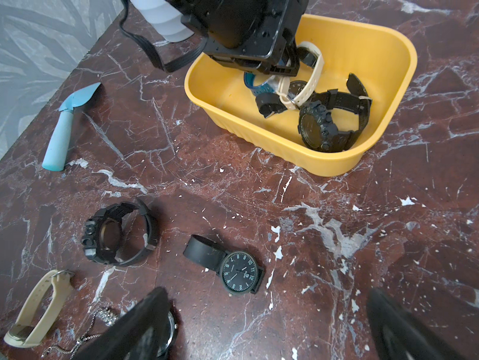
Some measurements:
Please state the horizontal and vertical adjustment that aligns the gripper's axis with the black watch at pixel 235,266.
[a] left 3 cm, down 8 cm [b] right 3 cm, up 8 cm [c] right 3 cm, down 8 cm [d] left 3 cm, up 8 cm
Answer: a
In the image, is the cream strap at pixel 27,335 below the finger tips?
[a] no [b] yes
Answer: b
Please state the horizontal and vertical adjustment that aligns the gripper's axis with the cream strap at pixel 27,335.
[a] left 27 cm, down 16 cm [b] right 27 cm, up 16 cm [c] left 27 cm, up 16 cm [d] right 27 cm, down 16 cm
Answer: a
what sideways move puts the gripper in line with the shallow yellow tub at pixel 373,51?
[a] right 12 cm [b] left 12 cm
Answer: a
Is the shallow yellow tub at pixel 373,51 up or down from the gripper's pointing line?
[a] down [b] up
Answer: b
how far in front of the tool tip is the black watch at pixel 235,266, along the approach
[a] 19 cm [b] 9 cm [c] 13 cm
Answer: b
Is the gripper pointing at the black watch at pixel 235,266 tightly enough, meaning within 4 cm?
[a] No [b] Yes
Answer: a
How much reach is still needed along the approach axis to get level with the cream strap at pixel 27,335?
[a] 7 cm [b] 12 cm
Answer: a
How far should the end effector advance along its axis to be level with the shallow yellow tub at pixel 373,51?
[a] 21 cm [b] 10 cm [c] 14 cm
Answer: a
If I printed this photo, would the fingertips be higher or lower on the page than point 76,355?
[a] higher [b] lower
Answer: a
